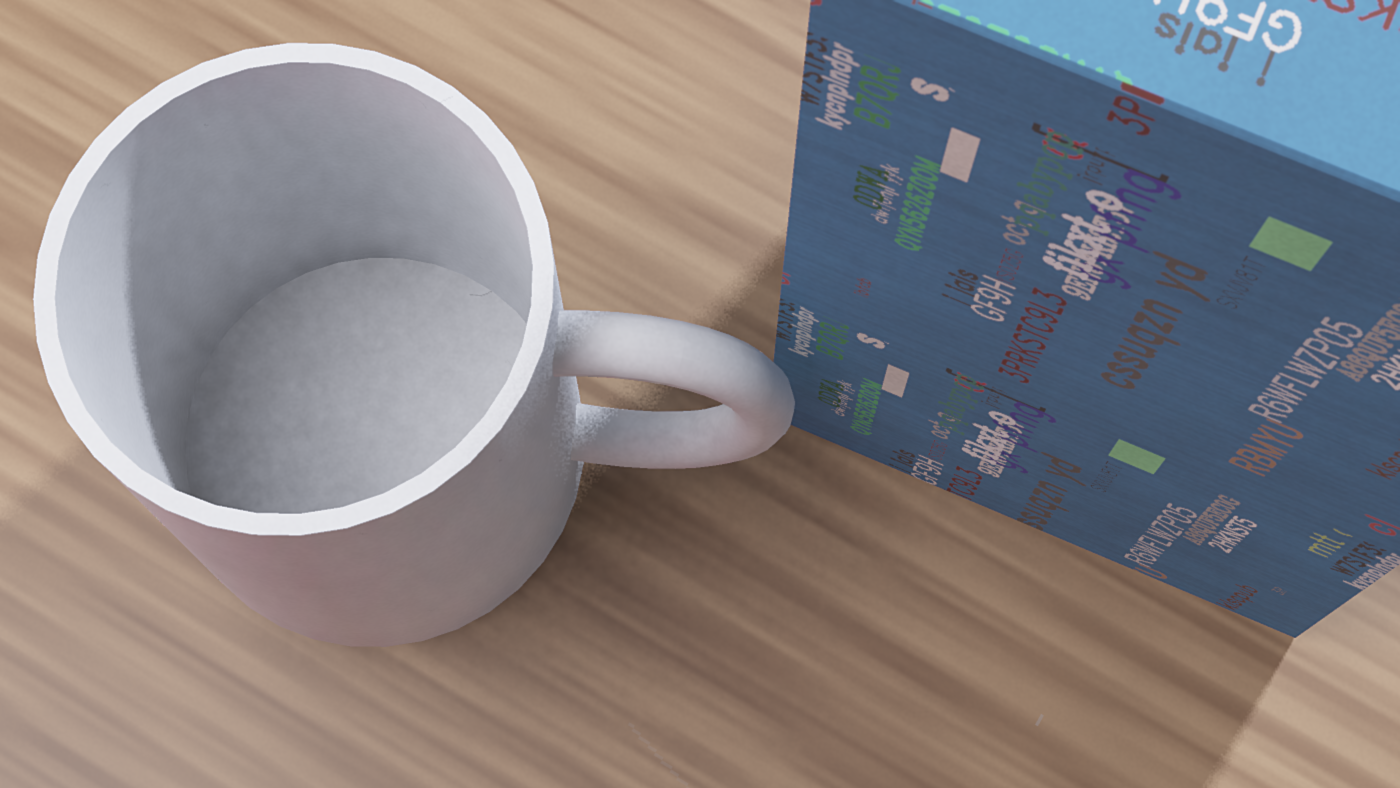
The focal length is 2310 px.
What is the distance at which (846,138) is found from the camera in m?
0.288

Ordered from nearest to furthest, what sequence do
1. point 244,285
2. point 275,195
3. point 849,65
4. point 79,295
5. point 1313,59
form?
point 1313,59 → point 849,65 → point 79,295 → point 275,195 → point 244,285

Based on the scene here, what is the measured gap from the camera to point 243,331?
1.388 ft

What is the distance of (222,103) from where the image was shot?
0.351 m

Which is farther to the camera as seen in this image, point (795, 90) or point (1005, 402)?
point (795, 90)

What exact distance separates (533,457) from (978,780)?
10.5cm

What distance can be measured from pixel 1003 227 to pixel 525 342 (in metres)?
0.075

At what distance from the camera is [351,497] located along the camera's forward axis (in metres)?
0.414

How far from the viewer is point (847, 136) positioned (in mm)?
287

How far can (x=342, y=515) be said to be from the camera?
12.75 inches

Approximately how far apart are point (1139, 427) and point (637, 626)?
11.0 cm

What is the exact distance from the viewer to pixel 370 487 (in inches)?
16.33

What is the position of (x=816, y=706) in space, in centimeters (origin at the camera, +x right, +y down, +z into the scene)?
(2.1, 5.5, 40.8)

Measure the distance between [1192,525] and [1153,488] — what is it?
1.4 cm

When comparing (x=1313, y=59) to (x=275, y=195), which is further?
(x=275, y=195)

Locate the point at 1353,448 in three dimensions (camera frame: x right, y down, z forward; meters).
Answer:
(0.089, 0.007, 0.313)

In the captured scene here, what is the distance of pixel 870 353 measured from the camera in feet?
1.192

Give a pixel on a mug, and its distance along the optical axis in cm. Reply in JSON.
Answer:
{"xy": [352, 344], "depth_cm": 42.2}
